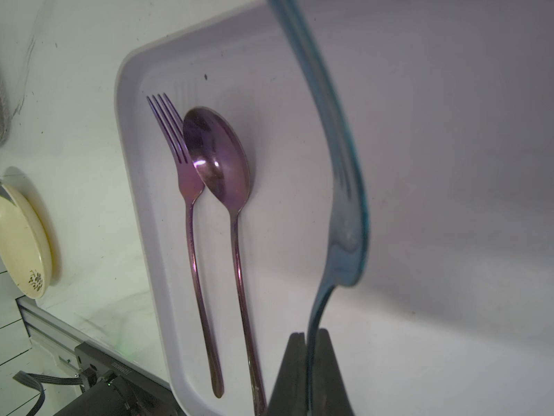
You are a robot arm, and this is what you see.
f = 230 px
Operator: How much distance separates the camera from the purple spoon near 218,155, in inches?
Robot: about 4.5 in
Operator: Is the distance from the camera to point 200,125 smaller than the distance from the camera to the purple fork near 189,201?
Robot: yes
Operator: What's the depth to the lavender tray near 125,143, in inches?
Robot: about 6.9 in
Operator: Estimate the distance from the camera to point 447,49. [inches]
Robot: about 3.0 in
